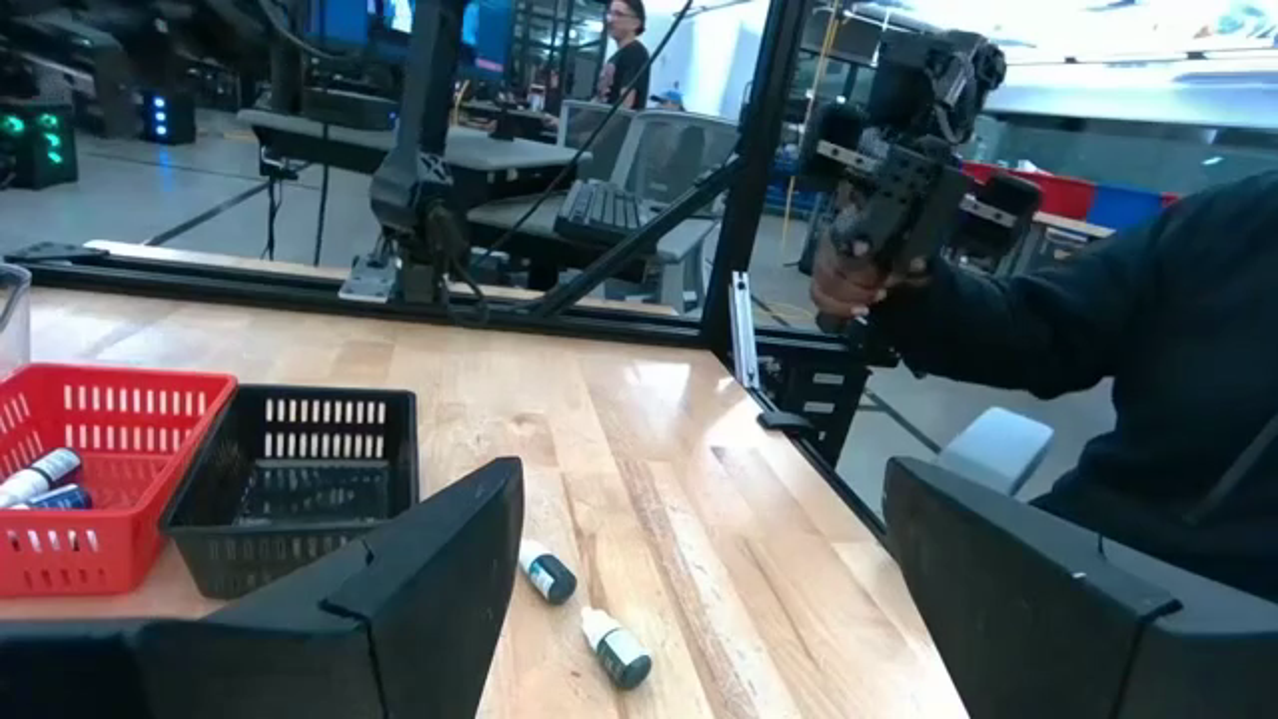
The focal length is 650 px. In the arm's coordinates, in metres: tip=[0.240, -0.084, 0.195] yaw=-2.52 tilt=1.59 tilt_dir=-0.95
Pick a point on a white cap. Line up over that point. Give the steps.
White cap: at (602, 626)
Where the gripper would land: below the image
Gap right in the image: about 0.003 m
Gap up in the image: about 0.174 m
Image right, in the arm's axes = (cos(yaw), sin(yaw)) = (cos(-2.52), sin(-2.52)) = (-0.813, -0.582)
Image up, in the arm's axes = (-sin(yaw), cos(yaw)) = (0.582, -0.813)
Move = gap right * image right + gap up * image up = 0.003 * (-0.813, -0.582) + 0.174 * (0.582, -0.813) = (0.099, -0.143) m
Target = tip + move = (0.240, -0.084) + (0.099, -0.143) = (0.339, -0.227) m
Length of the move = sqrt(0.099^2 + (-0.143)^2) = 0.174 m
Lined up already (within 0.02 m)? 0.174 >= 0.02, so no
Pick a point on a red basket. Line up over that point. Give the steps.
Red basket: at (126, 416)
Where the gripper would land: below the image
Gap right in the image: about -0.310 m
Gap up in the image: about 0.273 m
Image right, in the arm's axes = (cos(yaw), sin(yaw)) = (cos(-2.52), sin(-2.52)) = (-0.813, -0.582)
Image up, in the arm's axes = (-sin(yaw), cos(yaw)) = (0.582, -0.813)
Move = gap right * image right + gap up * image up = -0.310 * (-0.813, -0.582) + 0.273 * (0.582, -0.813) = (0.411, -0.042) m
Target = tip + move = (0.240, -0.084) + (0.411, -0.042) = (0.651, -0.126) m
Length of the move = sqrt(0.411^2 + (-0.042)^2) = 0.413 m
Lined up already (within 0.02 m)? 0.413 >= 0.02, so no
